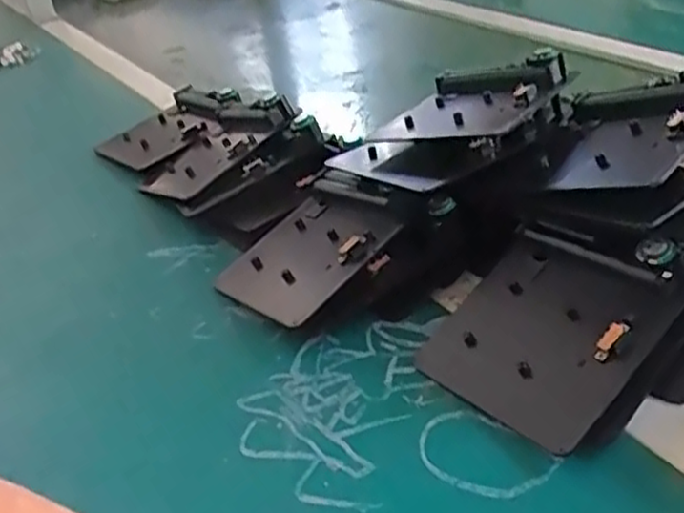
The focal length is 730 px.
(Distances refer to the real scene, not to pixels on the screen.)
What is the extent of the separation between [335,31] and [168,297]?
749 millimetres

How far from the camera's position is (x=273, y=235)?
1.761 ft

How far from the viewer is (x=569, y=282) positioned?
0.414m

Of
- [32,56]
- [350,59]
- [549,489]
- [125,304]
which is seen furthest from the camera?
[350,59]

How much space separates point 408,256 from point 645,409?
173mm

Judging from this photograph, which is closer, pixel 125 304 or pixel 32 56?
pixel 125 304

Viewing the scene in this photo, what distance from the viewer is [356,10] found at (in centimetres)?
114.8

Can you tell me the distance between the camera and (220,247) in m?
0.566

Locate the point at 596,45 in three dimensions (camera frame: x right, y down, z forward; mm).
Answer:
(337, -279, 954)

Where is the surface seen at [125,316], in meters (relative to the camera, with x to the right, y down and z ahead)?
(-0.154, 0.042, 0.523)

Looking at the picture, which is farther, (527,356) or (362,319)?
(362,319)

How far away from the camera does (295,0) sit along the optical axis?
126.0cm

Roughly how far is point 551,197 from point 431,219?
8.1 cm

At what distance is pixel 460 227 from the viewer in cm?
48.5

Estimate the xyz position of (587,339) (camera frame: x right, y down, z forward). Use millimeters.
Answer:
(131, 45, 386)

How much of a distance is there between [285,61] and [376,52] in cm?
20.8

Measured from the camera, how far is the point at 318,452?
383 millimetres

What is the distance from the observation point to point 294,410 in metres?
0.410

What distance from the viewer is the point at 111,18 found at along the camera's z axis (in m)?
1.373

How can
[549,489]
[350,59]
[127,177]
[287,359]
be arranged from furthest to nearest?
[350,59] > [127,177] > [287,359] > [549,489]

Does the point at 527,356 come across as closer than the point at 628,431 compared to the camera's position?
No

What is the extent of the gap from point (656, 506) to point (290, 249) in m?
0.281

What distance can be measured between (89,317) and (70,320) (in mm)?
13
